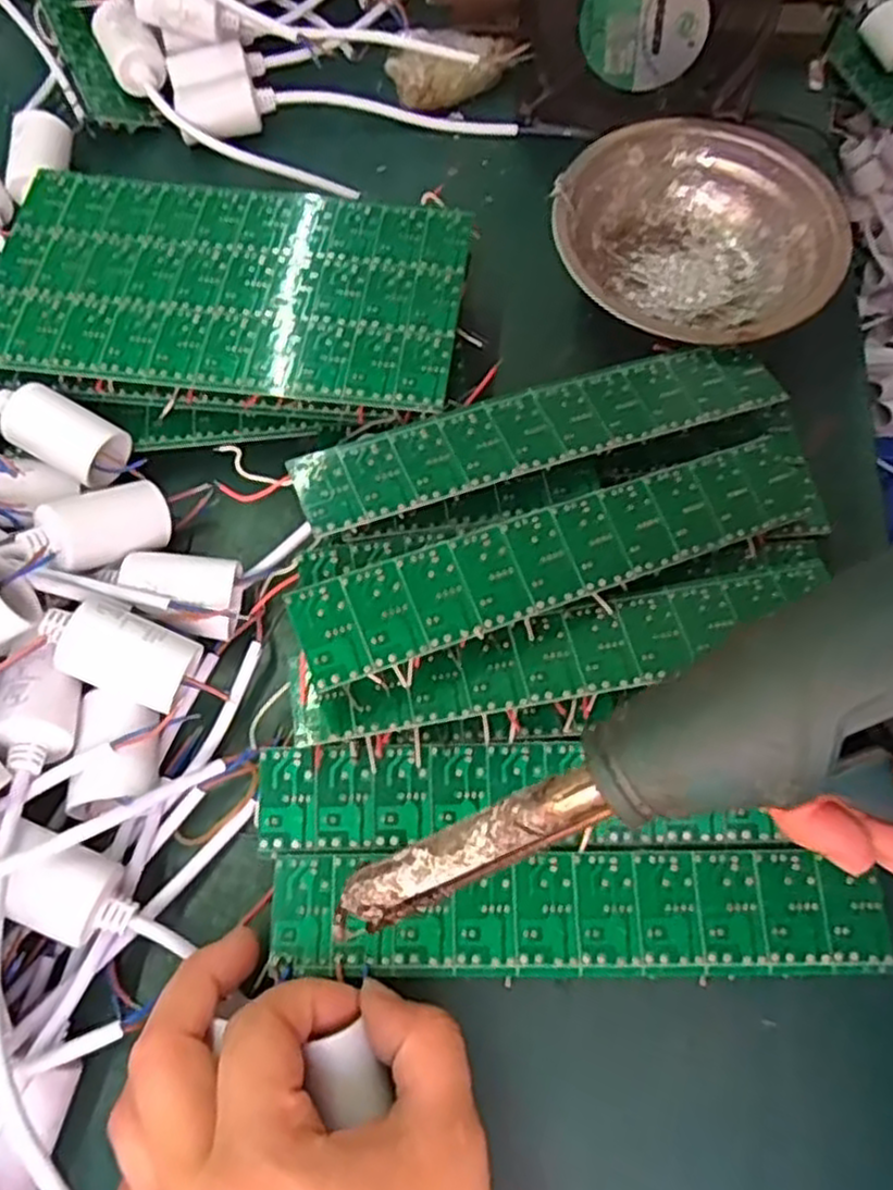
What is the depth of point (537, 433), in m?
0.31
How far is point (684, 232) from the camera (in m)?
0.35
